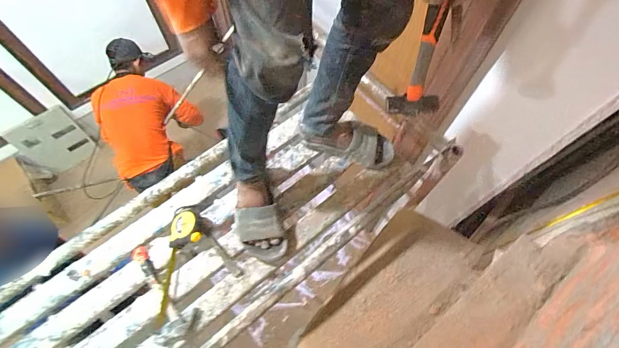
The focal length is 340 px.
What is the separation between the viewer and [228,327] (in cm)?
82.3

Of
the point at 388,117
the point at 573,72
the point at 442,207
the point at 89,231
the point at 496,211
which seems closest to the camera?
the point at 573,72

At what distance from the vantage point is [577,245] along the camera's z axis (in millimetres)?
807

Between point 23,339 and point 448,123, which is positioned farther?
point 448,123

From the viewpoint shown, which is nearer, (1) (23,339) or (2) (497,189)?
(1) (23,339)

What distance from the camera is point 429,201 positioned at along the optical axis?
1617 mm

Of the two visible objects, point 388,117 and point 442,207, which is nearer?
point 388,117

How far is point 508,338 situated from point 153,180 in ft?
5.215

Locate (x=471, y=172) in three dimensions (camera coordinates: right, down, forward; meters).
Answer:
(0.614, -0.004, 1.275)

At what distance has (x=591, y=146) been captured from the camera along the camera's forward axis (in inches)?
45.09

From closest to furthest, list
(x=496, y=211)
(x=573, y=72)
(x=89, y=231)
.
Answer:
(x=573, y=72)
(x=89, y=231)
(x=496, y=211)

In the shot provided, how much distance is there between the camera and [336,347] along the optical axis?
93.7 cm

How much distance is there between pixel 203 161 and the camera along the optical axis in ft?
3.329

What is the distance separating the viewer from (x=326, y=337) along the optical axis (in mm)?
958

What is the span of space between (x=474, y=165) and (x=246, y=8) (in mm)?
1058

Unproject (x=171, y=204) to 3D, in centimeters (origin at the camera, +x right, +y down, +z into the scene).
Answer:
(-39.2, 8.8, 96.0)

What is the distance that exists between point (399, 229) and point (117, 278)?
856 millimetres

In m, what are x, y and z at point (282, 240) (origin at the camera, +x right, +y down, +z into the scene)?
(-0.072, 0.174, 0.887)

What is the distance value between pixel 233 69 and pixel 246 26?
0.318 feet

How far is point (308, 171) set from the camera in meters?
1.006

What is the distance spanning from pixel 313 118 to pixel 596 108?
2.256ft

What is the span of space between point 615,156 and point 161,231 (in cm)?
131.5

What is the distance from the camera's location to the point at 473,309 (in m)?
0.780
